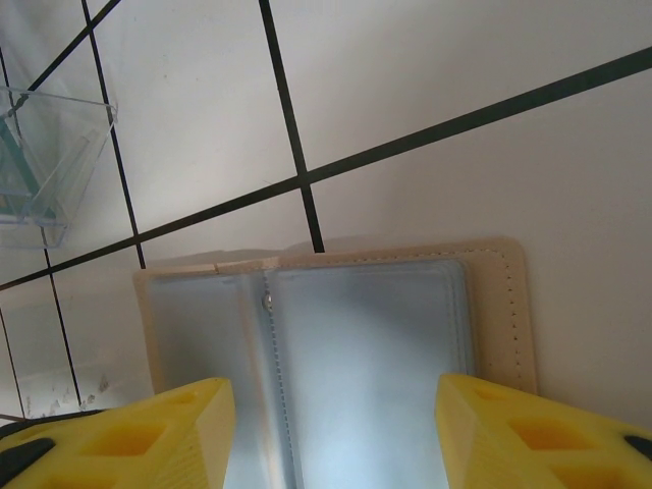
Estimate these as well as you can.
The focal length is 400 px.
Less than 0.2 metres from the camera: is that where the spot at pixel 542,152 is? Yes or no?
yes
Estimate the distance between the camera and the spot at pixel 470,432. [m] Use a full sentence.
In this image, the depth of the spot at pixel 470,432 is roughly 0.073 metres.
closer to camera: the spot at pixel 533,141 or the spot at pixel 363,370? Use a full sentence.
Looking at the spot at pixel 533,141 and the spot at pixel 363,370, the camera sits closer to the spot at pixel 533,141.
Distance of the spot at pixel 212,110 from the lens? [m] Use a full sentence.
As far as I can tell, the spot at pixel 212,110 is 0.145 metres from the camera.
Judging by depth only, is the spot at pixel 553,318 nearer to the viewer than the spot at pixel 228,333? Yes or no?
yes
